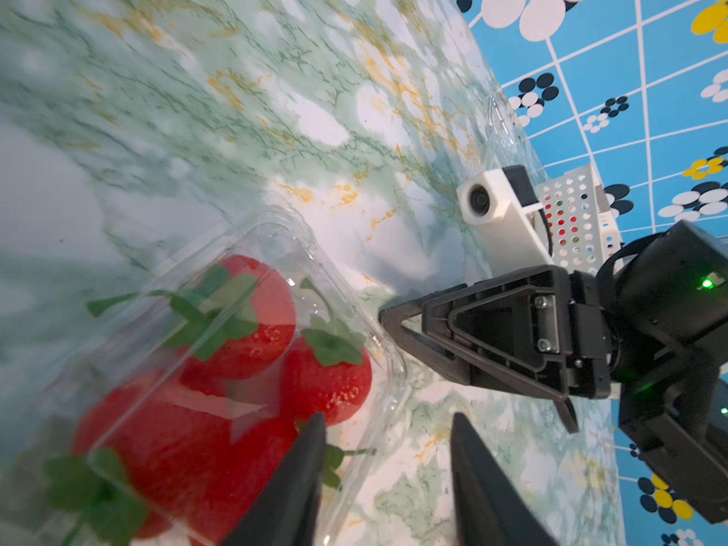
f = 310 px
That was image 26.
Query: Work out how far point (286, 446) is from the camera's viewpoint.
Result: It's 0.108 m away.
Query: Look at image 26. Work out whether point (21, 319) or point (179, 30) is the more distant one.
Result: It would be point (179, 30).
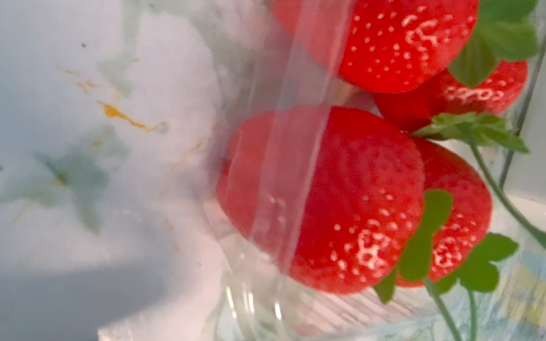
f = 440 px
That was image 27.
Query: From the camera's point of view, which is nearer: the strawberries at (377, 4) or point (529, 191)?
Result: The strawberries at (377, 4) is nearer the lens.
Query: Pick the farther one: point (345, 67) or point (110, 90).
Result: The more distant is point (345, 67).
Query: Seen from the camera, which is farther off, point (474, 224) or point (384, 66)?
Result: Point (474, 224) lies farther out.
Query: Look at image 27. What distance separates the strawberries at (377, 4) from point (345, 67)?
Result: 0.015 m or so.
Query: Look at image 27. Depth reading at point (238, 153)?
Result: It's 0.108 m away.
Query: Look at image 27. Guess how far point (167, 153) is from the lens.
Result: Maybe 0.096 m.
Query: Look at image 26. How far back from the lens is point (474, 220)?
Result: About 0.222 m from the camera.
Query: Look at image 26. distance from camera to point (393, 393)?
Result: I'd estimate 0.198 m.
